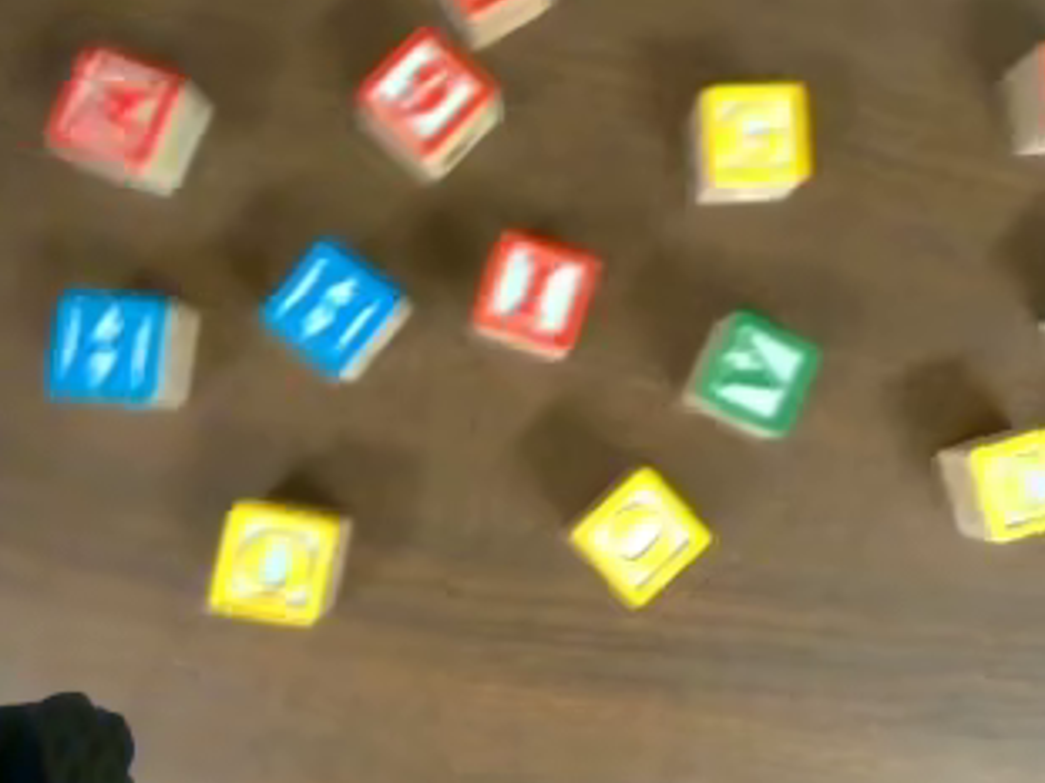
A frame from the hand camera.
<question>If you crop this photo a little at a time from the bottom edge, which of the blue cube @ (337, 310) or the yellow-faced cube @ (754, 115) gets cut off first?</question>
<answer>the blue cube</answer>
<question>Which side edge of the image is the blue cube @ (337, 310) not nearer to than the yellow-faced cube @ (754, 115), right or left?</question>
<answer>right</answer>
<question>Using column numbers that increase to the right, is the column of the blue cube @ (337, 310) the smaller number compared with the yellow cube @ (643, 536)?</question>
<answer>yes</answer>
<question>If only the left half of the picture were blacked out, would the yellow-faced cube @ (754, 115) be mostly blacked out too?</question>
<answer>no</answer>
